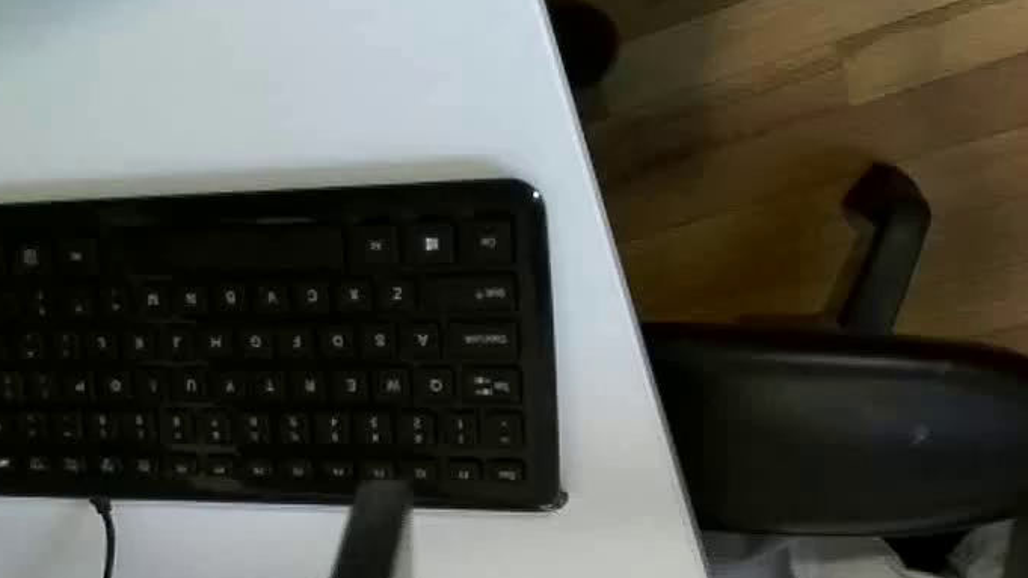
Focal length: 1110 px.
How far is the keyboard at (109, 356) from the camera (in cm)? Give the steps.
Actual size ≈ 13.6 cm
Endpoints: (102, 199), (117, 497)
Apparent size = sqrt((117 - 102)^2 + (497 - 199)^2) = 298 px
Distance from the camera = focal length * actual size / apparent size = 1110 * 13.6 / 298 = 50.7 cm
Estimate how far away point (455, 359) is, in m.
0.46
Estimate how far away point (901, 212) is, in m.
1.02
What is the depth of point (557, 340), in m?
0.46
